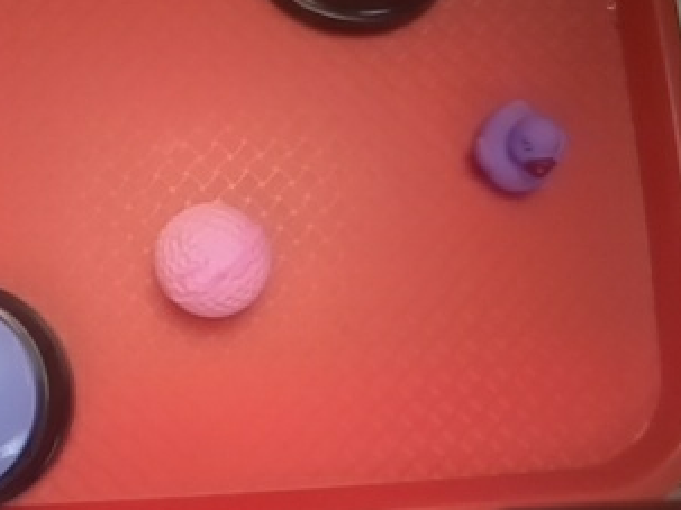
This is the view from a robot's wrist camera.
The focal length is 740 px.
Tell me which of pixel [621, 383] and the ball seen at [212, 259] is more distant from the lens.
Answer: pixel [621, 383]
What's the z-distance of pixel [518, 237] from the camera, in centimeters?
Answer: approx. 30.9 centimeters
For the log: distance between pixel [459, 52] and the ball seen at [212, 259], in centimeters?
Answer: approx. 13.5 centimeters
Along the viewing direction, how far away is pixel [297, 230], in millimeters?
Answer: approx. 292 millimeters
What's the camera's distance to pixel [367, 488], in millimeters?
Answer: approx. 274 millimeters
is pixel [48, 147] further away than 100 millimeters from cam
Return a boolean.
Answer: true
